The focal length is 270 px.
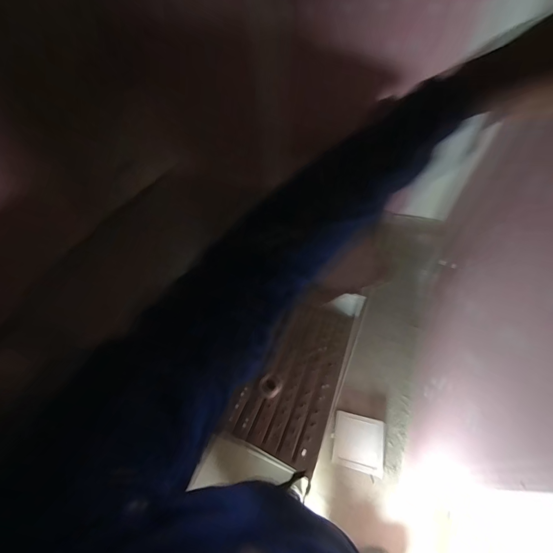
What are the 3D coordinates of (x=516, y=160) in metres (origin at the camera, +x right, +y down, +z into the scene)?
(0.973, -0.468, 1.104)

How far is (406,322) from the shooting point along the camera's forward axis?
156.2 centimetres

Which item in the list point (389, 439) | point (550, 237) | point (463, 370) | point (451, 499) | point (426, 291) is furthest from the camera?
point (426, 291)

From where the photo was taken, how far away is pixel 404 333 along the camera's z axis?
154.1 cm

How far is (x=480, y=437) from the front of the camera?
742mm

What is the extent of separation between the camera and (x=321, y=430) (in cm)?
102.1

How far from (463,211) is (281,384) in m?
1.314

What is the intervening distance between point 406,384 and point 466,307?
56.7 cm

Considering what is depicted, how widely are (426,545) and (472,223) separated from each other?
143.1 cm

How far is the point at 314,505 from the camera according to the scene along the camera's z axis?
1155mm

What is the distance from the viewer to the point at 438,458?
1131 mm

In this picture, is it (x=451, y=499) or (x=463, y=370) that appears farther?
(x=451, y=499)

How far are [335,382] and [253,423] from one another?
0.369 metres

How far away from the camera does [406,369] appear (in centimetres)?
145.3

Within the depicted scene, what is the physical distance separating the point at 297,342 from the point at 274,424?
1.133 ft

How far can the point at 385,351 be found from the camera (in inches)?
60.23

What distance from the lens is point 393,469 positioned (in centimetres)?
121.5

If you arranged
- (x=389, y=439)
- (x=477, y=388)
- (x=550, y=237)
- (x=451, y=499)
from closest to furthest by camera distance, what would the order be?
(x=550, y=237), (x=477, y=388), (x=451, y=499), (x=389, y=439)

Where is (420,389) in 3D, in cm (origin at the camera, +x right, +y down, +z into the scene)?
(65.2, 51.3, 123.5)

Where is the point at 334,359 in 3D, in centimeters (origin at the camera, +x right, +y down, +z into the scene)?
(25.7, 36.5, 120.0)

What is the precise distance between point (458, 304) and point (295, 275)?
1.123 metres

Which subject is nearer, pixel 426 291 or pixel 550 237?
pixel 550 237

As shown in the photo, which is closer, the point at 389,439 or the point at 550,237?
the point at 550,237
